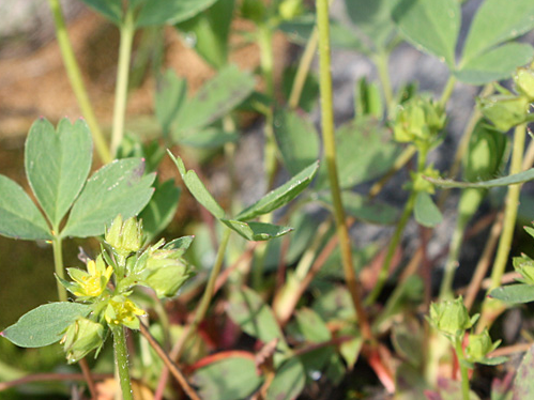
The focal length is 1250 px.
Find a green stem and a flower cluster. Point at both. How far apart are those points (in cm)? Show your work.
Green stem: at (325, 35), depth ≈ 21.5 cm
Flower cluster: at (121, 283), depth ≈ 18.9 cm
Gap across the image ≈ 5.3 cm
Depth gap = 21.5 - 18.9 = 2.6 cm
Total distance = √(gap across the image² + depth gap²) = √(5.3² + 2.6²) = 5.9 cm
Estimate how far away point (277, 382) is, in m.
0.236
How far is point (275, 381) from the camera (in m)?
0.236
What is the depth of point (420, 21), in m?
0.244
